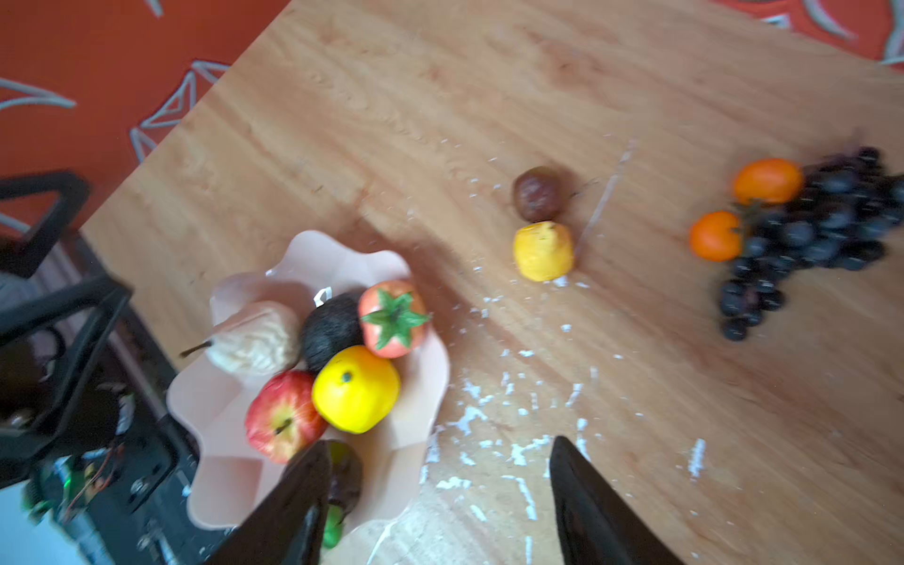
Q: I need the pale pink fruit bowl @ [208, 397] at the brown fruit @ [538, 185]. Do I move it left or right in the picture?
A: Right
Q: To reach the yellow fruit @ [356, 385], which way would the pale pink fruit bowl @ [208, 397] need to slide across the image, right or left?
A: Right
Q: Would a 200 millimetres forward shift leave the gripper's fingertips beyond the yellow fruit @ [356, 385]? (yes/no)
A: Yes
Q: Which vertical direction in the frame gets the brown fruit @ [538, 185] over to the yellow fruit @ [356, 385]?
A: Down
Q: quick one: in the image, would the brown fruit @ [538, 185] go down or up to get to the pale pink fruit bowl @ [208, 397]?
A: Down
